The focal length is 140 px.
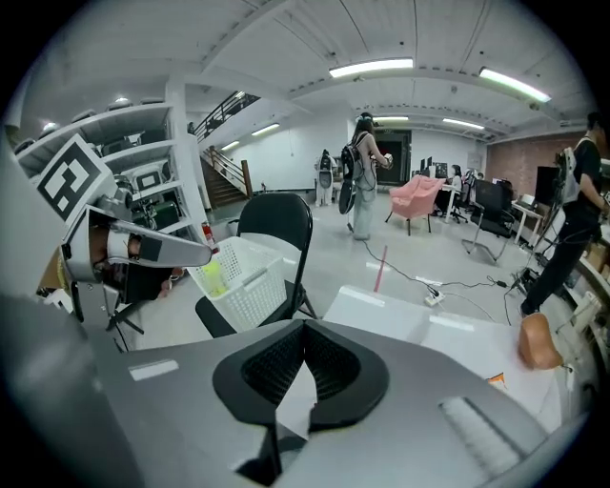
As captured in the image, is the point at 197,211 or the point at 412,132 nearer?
the point at 197,211

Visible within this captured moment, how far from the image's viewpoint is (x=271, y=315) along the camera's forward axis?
0.49 meters

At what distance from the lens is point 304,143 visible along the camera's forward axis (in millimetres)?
3871

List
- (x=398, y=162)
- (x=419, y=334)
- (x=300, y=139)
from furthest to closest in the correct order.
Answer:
(x=398, y=162) → (x=300, y=139) → (x=419, y=334)

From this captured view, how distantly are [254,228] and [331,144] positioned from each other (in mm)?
4160

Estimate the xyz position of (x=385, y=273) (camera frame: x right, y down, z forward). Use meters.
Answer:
(0.738, 0.230, 1.218)

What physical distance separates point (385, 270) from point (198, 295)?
5.778 feet

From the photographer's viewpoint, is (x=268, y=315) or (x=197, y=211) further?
(x=197, y=211)

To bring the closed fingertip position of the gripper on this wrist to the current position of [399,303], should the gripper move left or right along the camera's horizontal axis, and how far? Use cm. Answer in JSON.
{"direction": "right", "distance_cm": 34.5}

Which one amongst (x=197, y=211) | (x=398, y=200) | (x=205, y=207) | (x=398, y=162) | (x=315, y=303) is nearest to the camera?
(x=315, y=303)

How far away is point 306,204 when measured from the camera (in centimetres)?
48.6

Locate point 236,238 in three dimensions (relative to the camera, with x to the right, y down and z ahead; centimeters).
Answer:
(-31.2, -4.3, 62.0)

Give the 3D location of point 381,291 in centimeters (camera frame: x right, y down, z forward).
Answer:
(60.4, 34.1, 103.8)

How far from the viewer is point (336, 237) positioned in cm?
195.0

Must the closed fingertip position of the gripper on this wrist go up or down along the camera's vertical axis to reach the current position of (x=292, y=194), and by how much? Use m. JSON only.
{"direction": "up", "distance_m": 0.254}

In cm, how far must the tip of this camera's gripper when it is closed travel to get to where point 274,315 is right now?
44.1

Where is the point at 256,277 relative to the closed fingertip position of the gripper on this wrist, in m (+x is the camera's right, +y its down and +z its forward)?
(-0.122, 0.026, 0.263)

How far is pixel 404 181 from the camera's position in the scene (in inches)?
187.83

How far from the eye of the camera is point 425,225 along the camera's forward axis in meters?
2.12

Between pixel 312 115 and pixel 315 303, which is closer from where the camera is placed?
pixel 315 303

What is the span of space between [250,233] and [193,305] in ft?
3.15

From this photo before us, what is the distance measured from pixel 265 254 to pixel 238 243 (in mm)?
193

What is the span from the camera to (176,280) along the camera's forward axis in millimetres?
1312

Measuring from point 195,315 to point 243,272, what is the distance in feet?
2.41

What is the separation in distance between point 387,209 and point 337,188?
139.2cm

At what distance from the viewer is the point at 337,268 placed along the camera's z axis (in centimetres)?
136.0

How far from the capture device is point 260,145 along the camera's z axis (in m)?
4.62
